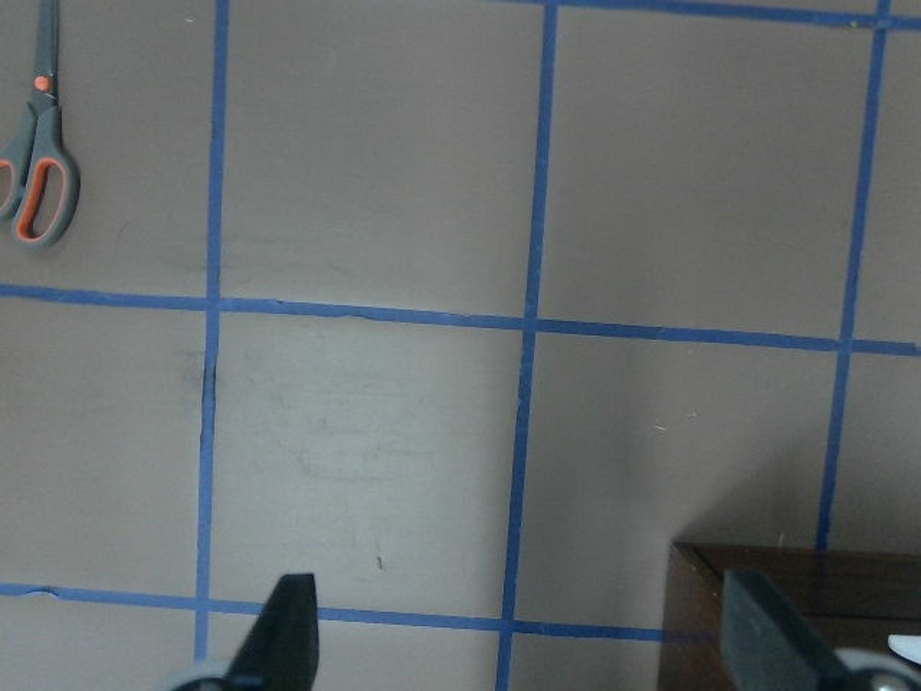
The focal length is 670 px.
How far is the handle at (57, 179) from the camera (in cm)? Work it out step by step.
True size ~ 3.7 cm
Opposite edges: (29, 173), (78, 184)
Apparent size = sqrt((78 - 29)**2 + (184 - 173)**2) = 50 px
Distance = focal length * true size / apparent size = 670 * 3.7 / 50 = 49.6 cm
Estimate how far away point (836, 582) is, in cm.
45.8
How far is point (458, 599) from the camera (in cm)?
52.5
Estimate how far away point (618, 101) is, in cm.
49.4
